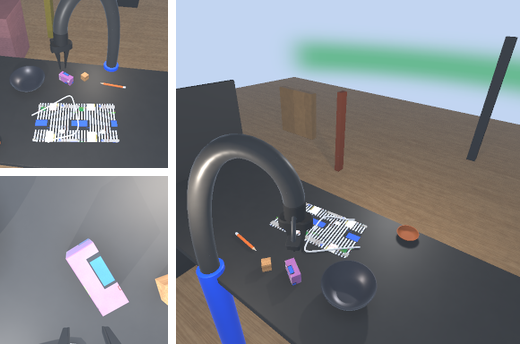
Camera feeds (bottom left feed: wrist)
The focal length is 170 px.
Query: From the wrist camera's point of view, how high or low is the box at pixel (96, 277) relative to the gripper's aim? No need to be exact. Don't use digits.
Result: Two centimetres up
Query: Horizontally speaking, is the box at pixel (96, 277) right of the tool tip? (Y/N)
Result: Y
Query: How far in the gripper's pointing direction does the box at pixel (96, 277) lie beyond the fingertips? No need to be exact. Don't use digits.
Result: Seven centimetres
